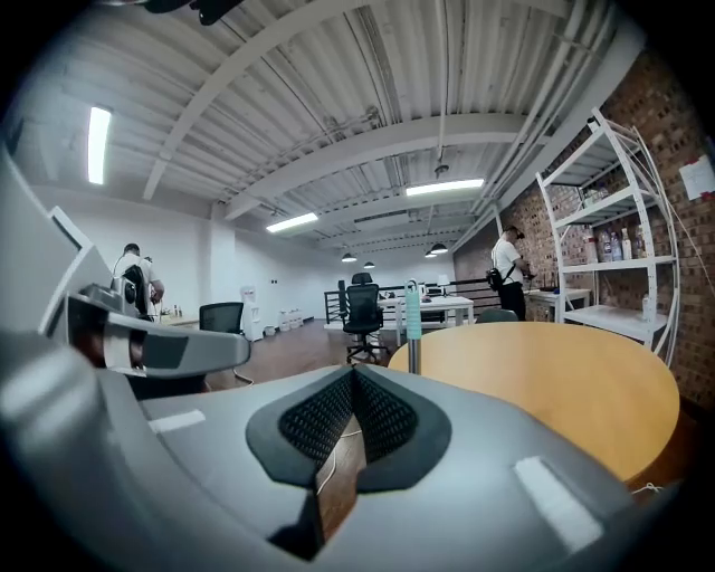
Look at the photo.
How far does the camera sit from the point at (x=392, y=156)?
221 cm

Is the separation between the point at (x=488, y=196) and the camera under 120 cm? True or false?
false

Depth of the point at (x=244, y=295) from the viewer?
337 cm

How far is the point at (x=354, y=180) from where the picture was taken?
282 cm

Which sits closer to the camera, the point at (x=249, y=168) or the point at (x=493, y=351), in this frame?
the point at (x=493, y=351)

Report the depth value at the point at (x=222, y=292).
281 cm

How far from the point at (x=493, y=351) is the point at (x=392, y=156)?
278 cm

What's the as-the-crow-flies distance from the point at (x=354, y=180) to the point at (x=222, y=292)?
330 cm

